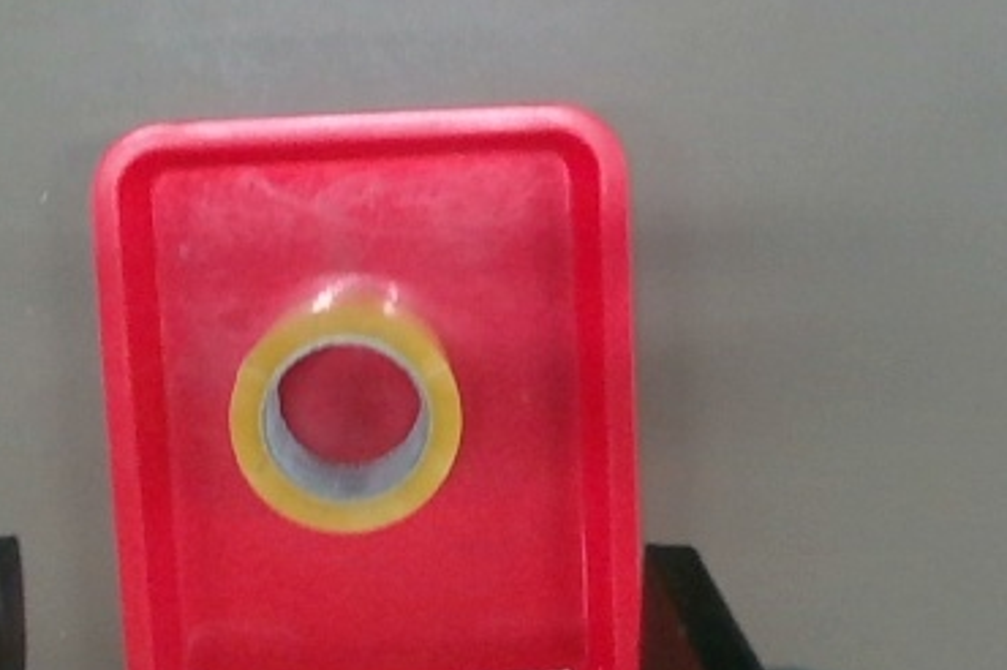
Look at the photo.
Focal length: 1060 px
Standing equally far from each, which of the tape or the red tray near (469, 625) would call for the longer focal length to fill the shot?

the tape

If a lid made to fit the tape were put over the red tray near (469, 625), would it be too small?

yes

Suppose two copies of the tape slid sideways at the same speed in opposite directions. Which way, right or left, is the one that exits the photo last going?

right

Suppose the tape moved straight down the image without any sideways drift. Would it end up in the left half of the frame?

yes

